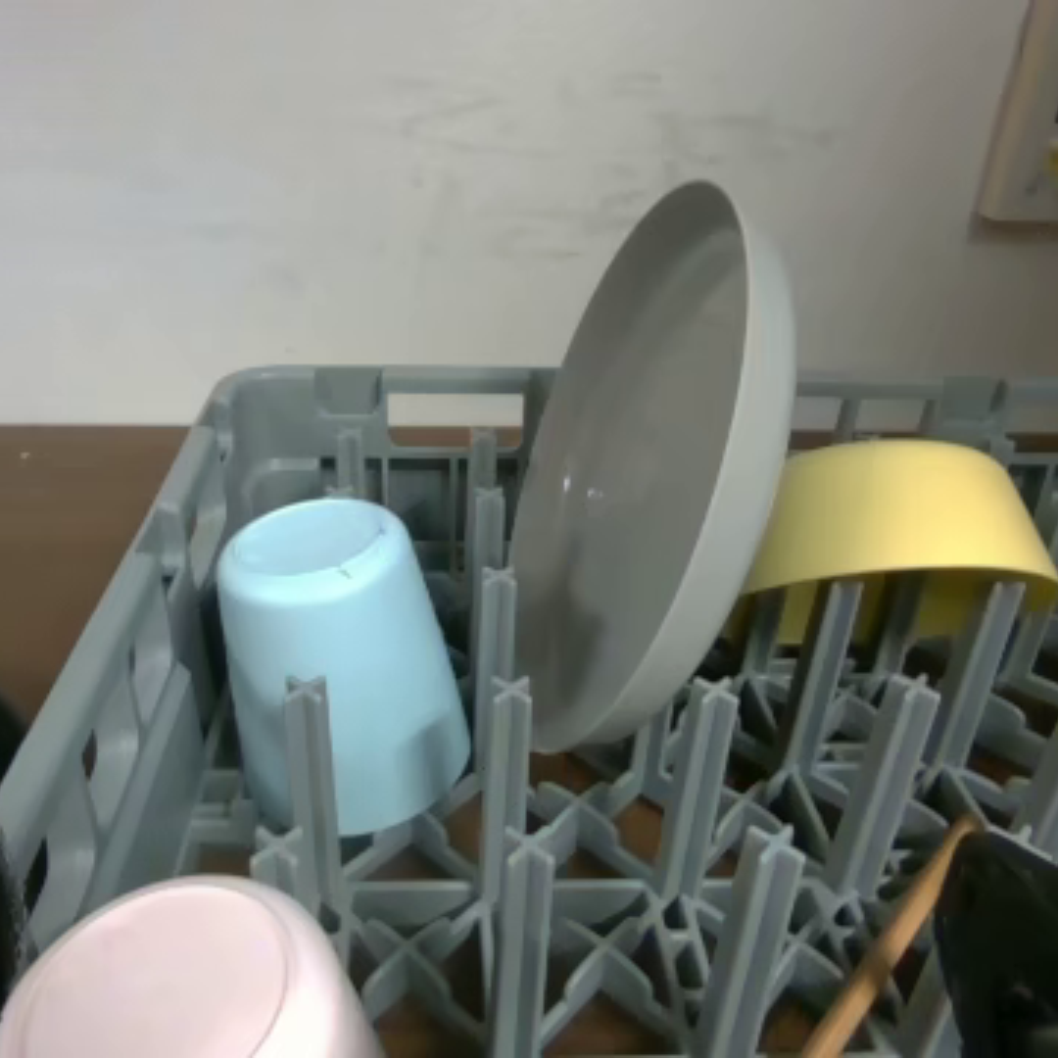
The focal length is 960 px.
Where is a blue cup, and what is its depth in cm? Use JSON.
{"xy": [327, 612], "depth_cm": 26.4}
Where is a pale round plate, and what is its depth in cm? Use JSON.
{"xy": [659, 445], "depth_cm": 34.3}
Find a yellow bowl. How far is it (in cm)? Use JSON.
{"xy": [889, 504], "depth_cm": 29.1}
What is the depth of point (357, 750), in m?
0.28
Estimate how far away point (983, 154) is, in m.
0.56
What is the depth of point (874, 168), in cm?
56.3
